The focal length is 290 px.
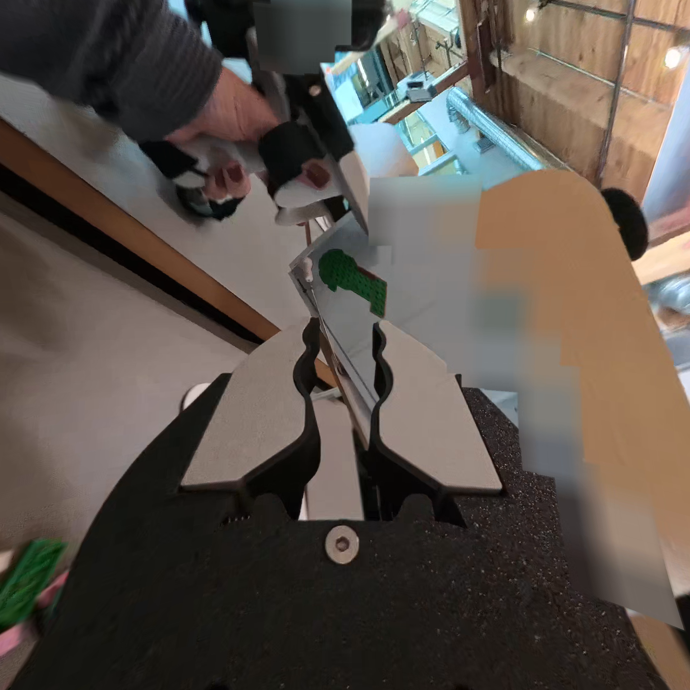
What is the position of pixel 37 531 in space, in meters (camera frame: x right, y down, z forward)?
(-0.171, 0.104, 0.161)

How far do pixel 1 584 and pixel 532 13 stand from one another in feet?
18.768

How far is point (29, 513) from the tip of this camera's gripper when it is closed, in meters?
0.205

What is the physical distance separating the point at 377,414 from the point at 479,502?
3.0cm

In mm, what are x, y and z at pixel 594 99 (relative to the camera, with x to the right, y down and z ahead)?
(2730, -2687, 3162)

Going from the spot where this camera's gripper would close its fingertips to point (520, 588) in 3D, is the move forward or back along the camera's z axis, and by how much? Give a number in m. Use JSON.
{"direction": "back", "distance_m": 0.099}

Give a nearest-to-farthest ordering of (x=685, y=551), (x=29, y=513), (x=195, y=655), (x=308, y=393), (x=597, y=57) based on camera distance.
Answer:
(x=195, y=655) < (x=308, y=393) < (x=29, y=513) < (x=685, y=551) < (x=597, y=57)

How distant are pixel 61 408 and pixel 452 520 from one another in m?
0.246

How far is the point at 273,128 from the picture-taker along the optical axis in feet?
0.592

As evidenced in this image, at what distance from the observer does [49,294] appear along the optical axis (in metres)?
0.209

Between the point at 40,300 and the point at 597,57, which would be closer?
the point at 40,300

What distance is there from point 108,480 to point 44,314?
12.4cm

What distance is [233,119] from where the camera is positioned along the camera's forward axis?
17.6 centimetres

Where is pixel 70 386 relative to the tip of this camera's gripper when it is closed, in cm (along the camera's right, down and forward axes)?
(-18.9, 3.9, 5.6)

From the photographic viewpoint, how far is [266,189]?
1.734ft

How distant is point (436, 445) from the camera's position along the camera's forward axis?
7.1 cm

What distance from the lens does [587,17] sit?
3.054 m

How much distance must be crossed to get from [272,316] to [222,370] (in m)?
0.091

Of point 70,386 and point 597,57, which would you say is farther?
point 597,57

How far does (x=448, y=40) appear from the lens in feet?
16.330

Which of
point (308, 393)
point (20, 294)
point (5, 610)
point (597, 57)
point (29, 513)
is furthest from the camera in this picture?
point (597, 57)

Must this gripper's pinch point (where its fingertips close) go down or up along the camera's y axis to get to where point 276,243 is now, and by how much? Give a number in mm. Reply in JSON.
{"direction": "up", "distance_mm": 158}

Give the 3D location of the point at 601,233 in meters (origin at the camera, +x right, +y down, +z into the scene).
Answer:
(0.187, -0.082, 0.211)

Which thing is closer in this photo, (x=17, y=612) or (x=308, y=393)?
(x=308, y=393)

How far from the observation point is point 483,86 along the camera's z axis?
4.956 meters

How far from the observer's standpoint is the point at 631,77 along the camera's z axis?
9.376 ft

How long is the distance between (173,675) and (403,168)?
0.911m
